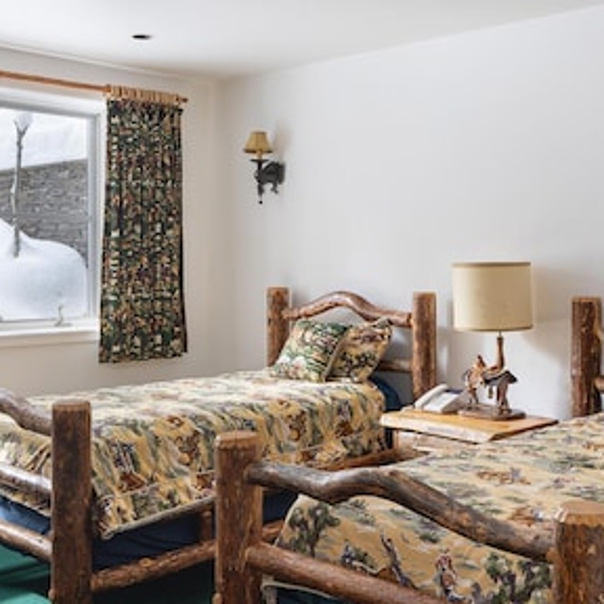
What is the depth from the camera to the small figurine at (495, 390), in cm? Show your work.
Edges: (480, 355), (480, 416)
True size across the view ≈ 27.5 cm
Size in the image = 416 − 355 = 61 px
Focal length ≈ 910 px
Depth = focal length × true size / size in the image = 910 × 27.5 / 61 = 410.2 cm
